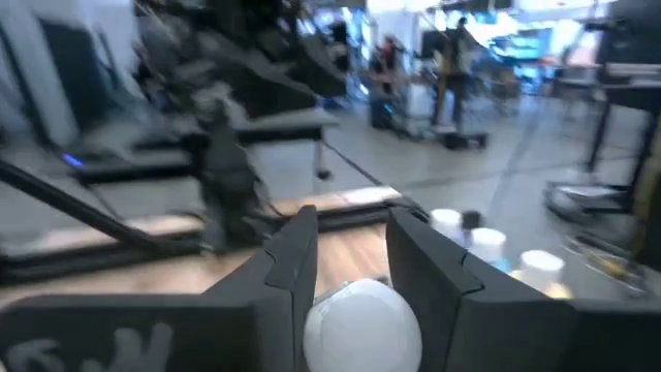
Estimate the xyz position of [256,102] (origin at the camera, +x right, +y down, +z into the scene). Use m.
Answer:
(-0.065, -0.077, 0.305)

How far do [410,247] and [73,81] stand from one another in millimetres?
5647

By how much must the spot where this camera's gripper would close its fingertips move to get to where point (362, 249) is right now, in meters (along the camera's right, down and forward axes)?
(0.051, 0.092, 0.494)

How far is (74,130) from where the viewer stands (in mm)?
4488

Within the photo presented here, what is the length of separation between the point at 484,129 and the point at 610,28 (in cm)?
277.4

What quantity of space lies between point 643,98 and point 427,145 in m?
2.543

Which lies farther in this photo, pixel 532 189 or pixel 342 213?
pixel 532 189

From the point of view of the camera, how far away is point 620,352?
34 mm

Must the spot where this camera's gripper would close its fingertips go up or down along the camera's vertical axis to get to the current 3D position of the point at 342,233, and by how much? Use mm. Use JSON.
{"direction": "down", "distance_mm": 70}

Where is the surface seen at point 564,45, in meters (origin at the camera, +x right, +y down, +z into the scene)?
(3.432, -2.057, 4.803)

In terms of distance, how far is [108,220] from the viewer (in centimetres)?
52.5

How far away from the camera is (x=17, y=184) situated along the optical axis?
46.4 cm

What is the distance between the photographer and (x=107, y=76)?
15.187 feet

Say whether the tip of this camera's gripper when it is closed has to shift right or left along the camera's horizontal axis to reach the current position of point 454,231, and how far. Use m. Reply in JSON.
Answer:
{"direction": "right", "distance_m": 0.121}

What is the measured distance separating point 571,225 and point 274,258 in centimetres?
290.0

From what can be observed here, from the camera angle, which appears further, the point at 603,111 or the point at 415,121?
the point at 415,121

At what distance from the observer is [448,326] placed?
0.065 meters

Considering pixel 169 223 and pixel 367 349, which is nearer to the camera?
pixel 367 349

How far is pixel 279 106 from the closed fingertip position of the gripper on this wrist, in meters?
0.222

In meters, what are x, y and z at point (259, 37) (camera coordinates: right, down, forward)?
(-0.065, -0.144, 0.320)

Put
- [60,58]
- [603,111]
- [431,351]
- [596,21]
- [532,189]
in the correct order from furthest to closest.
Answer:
[60,58], [532,189], [603,111], [596,21], [431,351]

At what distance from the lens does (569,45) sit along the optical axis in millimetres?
4773

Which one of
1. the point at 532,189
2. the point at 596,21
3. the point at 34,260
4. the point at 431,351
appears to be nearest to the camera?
the point at 431,351

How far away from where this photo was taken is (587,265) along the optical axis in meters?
1.961

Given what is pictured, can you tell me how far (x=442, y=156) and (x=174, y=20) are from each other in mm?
4078

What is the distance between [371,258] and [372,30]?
529.5 centimetres

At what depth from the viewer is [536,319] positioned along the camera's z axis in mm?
42
